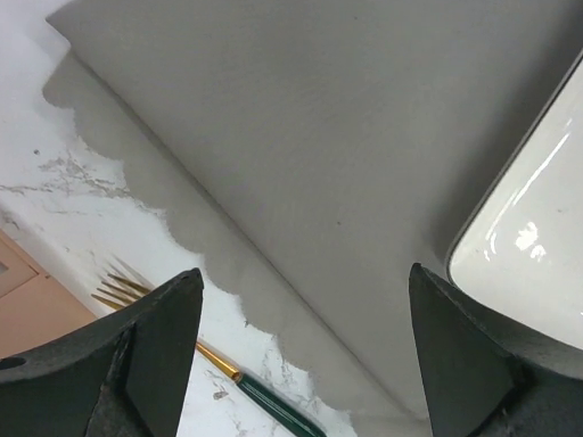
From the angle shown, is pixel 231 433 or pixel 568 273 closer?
pixel 568 273

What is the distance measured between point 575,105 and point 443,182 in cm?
9.5

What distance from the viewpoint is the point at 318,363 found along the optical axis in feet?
1.019

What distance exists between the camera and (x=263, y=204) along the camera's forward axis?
0.284m

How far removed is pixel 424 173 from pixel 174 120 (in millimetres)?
158

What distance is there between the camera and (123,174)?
0.919 feet

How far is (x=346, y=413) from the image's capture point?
320 millimetres

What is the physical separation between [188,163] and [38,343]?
12.9 cm

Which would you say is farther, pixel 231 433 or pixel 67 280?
pixel 231 433

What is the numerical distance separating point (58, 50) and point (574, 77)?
1.016 ft

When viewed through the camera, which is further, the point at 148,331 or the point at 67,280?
the point at 67,280

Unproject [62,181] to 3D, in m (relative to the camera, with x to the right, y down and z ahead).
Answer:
(-0.141, -0.023, 0.280)

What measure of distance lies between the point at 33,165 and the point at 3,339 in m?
0.107

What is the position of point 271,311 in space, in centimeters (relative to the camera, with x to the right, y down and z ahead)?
(-1.3, 6.2, 30.1)

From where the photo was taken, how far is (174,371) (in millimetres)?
120

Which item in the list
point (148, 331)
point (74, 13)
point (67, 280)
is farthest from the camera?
point (67, 280)

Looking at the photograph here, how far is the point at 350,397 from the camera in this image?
31.8 centimetres

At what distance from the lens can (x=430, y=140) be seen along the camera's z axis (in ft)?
0.911

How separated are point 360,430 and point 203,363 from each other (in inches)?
4.95

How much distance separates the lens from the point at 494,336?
86 mm

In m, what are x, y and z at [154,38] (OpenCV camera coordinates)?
(-0.079, -0.105, 0.262)

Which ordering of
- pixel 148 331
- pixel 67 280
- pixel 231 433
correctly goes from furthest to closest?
pixel 231 433, pixel 67 280, pixel 148 331

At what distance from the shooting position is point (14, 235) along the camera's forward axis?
28.6cm
